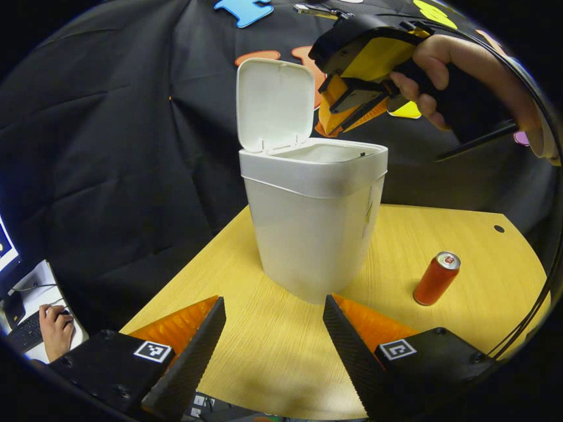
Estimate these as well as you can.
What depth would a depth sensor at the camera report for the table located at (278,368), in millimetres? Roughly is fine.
225
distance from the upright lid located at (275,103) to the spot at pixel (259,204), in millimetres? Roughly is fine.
197
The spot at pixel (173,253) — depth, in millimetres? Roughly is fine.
749
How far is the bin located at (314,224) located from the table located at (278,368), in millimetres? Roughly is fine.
250
